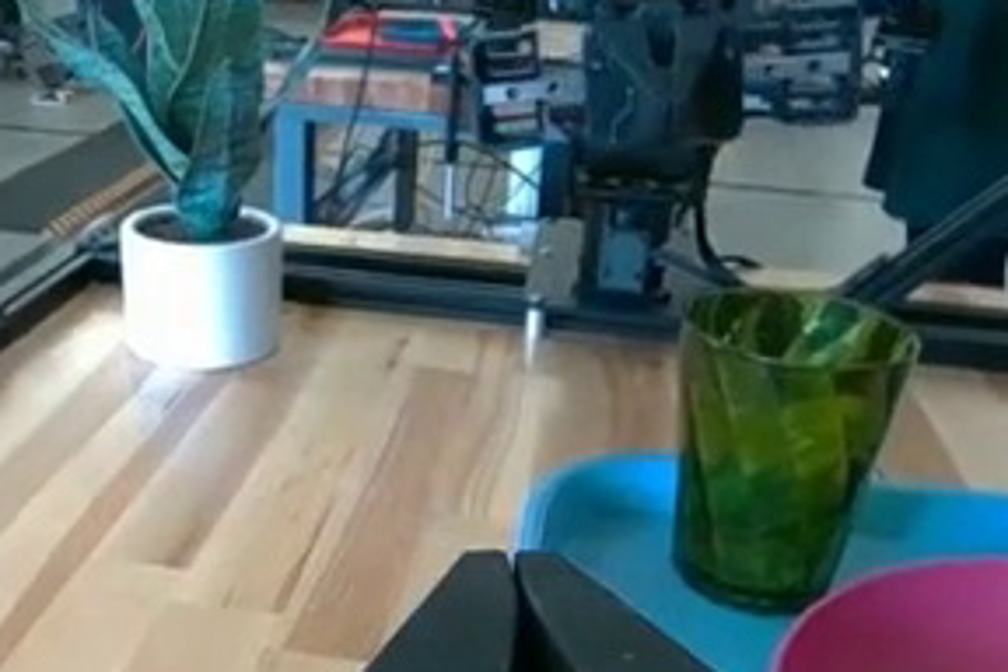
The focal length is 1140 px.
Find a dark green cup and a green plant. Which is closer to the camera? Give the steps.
Dark green cup: at (747, 481), depth: about 44.4 cm
Green plant: at (180, 78), depth: about 60.9 cm
Comparison: 44.4 < 60.9
Closer: dark green cup
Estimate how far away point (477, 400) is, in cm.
64.7
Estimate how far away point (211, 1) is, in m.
0.574
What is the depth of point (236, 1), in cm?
57.3
